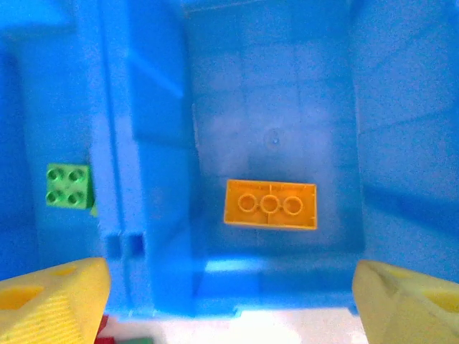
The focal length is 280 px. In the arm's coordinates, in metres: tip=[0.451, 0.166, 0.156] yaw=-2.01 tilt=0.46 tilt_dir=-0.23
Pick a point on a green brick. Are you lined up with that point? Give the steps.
Green brick: at (69, 183)
Where the gripper would land: (247, 216)
Error right in the image ≈ -0.128 m
Error up in the image ≈ 0.023 m
Image right, in the arm's axes = (cos(yaw), sin(yaw)) = (cos(-2.01), sin(-2.01)) = (-0.425, -0.905)
Image up, in the arm's axes = (-sin(yaw), cos(yaw)) = (0.905, -0.425)
Move = error right · image right + error up · image up = -0.128 · (-0.425, -0.905) + 0.023 · (0.905, -0.425) = (0.075, 0.106) m
Target = tip + move = (0.451, 0.166) + (0.075, 0.106) = (0.526, 0.272) m
Distance to move = √(0.075² + 0.106²) = 0.130 m
Lined up (within 0.02 m)? 0.130 ≥ 0.02, so no
